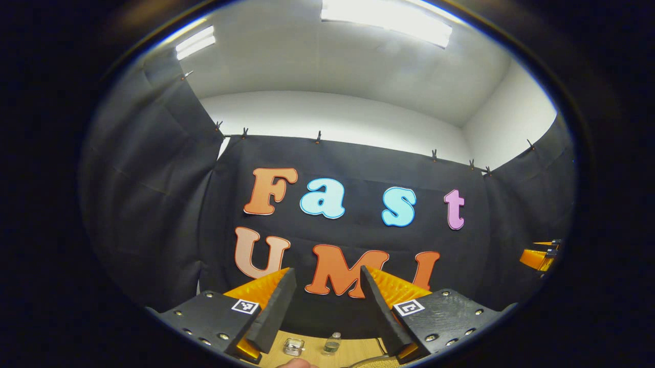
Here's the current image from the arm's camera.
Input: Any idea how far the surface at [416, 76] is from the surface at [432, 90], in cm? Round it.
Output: About 26 cm apart.
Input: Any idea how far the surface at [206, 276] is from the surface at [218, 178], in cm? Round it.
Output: About 71 cm apart.
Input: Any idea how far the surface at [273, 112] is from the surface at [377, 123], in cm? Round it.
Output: About 105 cm apart.
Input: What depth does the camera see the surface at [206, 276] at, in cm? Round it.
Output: Its depth is about 60 cm.
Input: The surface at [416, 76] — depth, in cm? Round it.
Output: 113 cm.
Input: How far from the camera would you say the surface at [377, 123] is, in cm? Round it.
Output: Maybe 141 cm.
